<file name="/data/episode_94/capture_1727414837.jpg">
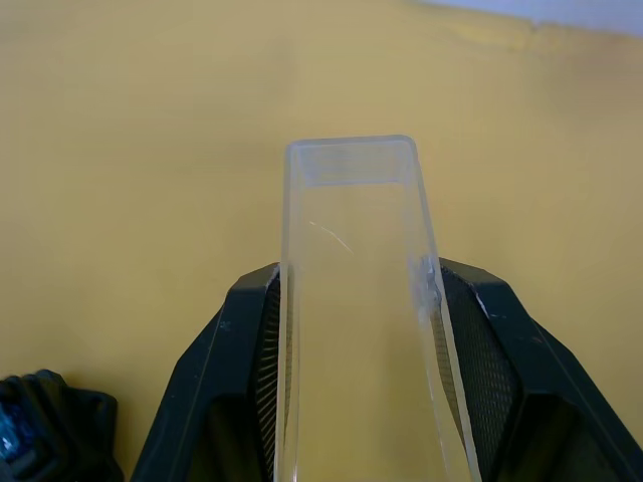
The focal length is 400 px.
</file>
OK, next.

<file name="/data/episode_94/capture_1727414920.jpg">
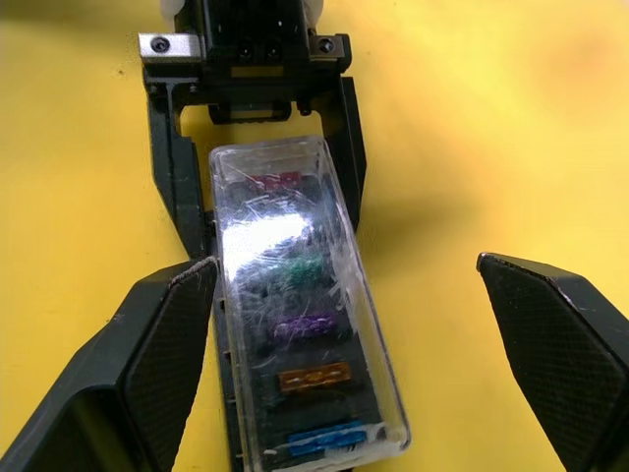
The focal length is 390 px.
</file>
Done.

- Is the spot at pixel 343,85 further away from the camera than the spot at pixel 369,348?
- yes
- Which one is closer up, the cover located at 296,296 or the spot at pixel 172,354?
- The nearer one is the spot at pixel 172,354.
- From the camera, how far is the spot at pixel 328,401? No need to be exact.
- The depth is 4 in.
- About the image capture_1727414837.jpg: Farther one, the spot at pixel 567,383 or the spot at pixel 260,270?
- That's the spot at pixel 260,270.
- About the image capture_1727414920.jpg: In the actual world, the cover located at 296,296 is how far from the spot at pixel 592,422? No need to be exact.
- Around 3 in.
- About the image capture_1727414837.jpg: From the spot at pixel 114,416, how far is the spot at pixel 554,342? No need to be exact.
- Roughly 5 in.
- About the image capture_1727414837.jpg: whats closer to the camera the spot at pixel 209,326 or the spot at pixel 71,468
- Should be the spot at pixel 209,326.
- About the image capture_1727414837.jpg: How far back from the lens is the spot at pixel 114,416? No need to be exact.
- The depth is 5 in.
